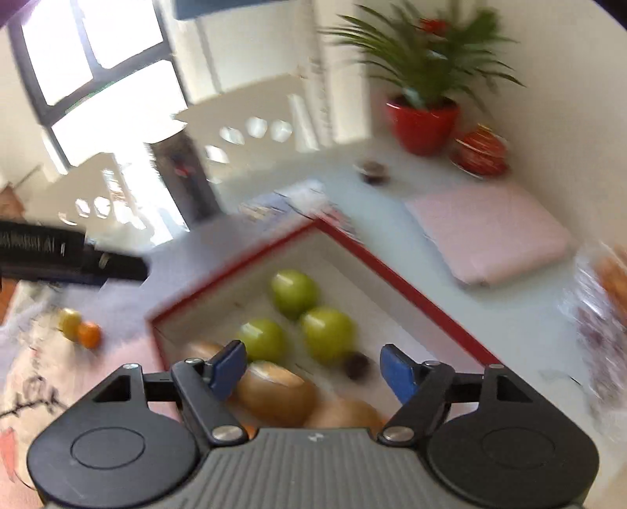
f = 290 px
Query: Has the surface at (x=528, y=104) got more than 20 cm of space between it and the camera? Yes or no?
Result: yes
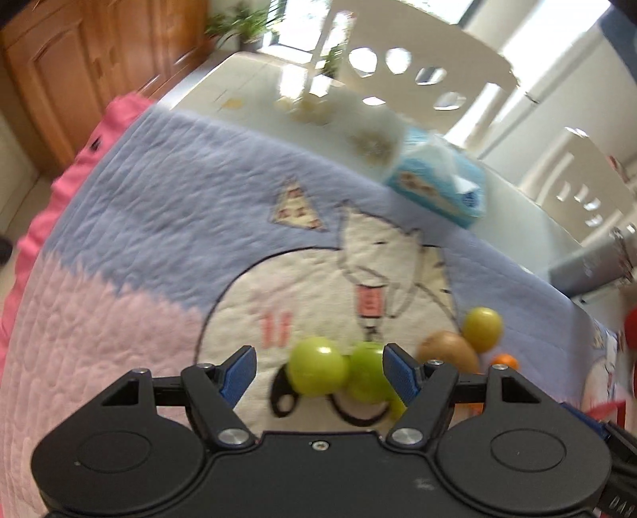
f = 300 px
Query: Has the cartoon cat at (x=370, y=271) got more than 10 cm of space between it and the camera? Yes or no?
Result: yes
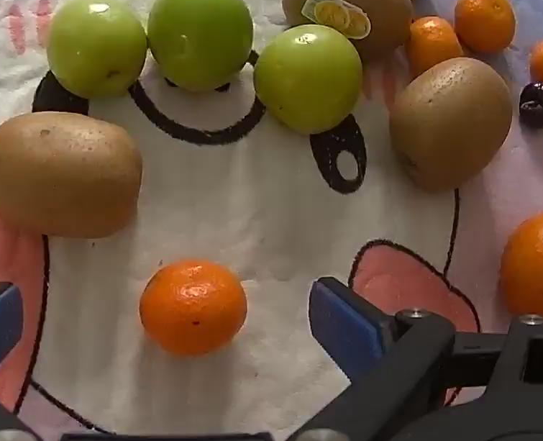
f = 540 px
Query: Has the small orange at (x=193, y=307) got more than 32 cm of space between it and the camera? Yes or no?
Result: no
